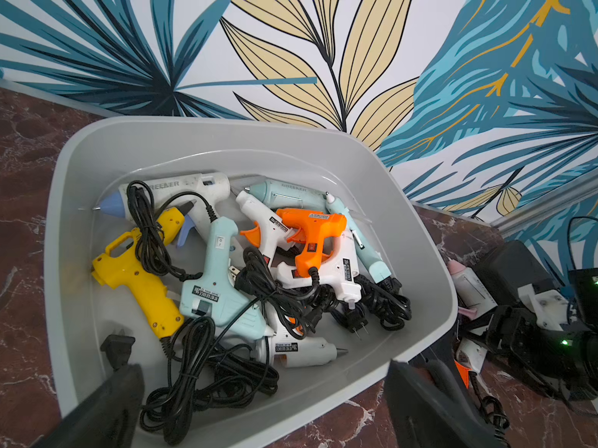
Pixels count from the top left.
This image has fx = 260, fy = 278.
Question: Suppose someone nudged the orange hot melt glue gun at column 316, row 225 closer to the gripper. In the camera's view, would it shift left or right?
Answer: Left.

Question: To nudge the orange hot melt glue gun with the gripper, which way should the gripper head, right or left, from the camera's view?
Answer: Right.

